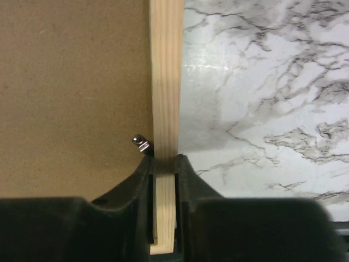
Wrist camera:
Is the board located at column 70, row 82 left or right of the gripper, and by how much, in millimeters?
51 mm to the left, more or less.
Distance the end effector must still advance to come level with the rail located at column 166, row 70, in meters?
0.019 m ahead.
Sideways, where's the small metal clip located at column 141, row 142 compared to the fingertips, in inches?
That's 0.7 in to the left.
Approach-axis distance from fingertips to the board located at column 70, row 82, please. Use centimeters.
1.5 cm in the pointing direction.
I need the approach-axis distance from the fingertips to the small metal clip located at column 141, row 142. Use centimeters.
Still 0.6 cm.
